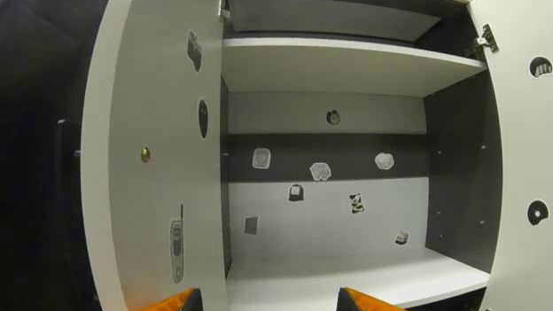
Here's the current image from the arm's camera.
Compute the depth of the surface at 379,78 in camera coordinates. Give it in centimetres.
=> That's 50.1 centimetres.
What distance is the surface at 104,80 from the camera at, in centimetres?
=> The camera is 10.3 centimetres from the surface at 104,80.
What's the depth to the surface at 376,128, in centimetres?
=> Roughly 61.0 centimetres from the viewpoint.
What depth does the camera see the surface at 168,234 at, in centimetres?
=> Roughly 16.2 centimetres from the viewpoint.
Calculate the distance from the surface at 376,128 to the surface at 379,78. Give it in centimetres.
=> Roughly 14.9 centimetres in a straight line.
